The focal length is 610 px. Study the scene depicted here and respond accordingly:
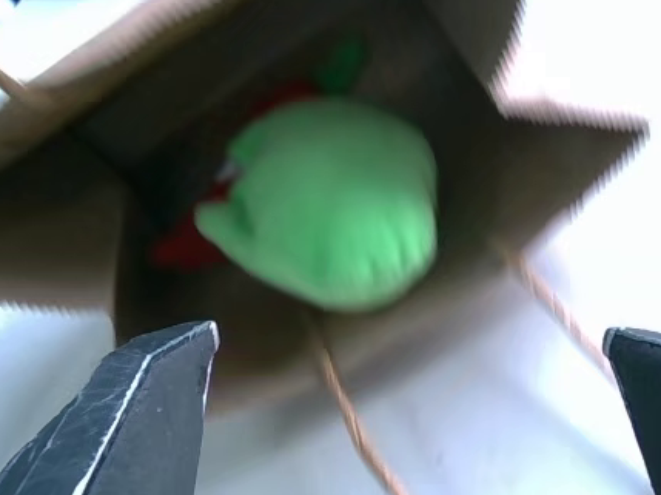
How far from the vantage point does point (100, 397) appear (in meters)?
0.070

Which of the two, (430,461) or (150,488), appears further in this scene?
(430,461)

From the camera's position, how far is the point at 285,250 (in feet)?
0.603

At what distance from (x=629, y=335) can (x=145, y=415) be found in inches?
2.88

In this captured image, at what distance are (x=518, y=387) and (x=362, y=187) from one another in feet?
0.252

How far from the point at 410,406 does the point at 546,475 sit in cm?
4.6

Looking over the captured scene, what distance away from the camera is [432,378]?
7.52 inches

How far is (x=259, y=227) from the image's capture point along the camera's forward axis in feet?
0.623

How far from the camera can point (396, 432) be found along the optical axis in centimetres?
18.6

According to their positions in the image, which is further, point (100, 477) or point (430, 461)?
point (430, 461)

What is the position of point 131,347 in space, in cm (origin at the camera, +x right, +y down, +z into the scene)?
(-2.7, 1.4, 8.3)

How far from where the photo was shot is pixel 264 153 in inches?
7.84

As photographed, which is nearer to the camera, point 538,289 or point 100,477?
point 100,477

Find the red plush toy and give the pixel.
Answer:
[194, 236]

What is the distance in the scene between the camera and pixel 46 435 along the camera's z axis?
0.214 ft

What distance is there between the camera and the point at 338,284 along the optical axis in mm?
178

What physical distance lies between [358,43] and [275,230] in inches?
3.88

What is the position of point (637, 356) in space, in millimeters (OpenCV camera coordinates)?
(48, 17, 91)
